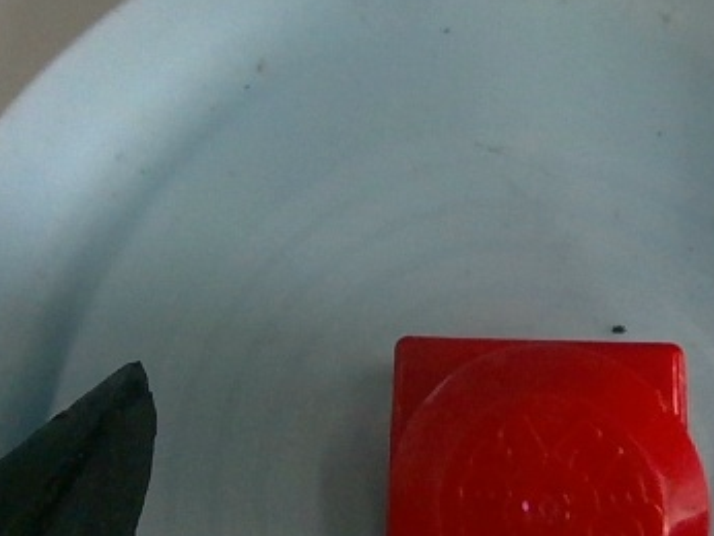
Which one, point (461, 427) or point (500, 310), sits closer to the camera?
point (461, 427)

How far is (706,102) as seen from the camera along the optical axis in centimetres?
12.9

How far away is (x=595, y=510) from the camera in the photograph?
0.243ft

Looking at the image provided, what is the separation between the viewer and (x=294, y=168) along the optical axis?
0.445ft

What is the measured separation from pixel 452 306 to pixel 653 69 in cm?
5.1

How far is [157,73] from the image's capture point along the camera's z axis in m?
0.132

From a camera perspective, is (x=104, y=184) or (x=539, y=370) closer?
(x=539, y=370)

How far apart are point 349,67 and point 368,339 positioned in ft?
0.148

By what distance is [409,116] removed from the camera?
0.442 feet

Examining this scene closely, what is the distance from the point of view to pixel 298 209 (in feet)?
0.442

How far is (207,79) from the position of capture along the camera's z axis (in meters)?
0.136

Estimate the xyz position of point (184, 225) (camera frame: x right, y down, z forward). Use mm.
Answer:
(-28, -7, 136)

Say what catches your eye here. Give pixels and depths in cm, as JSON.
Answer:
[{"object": "red block", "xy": [541, 504], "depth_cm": 7.4}]

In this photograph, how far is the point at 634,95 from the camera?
131 millimetres

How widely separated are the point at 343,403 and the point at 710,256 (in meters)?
0.061

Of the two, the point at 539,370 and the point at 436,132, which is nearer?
the point at 539,370

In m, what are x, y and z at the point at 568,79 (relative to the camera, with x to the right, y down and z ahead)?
(0.035, -0.031, 0.132)

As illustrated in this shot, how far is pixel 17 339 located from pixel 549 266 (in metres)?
0.082
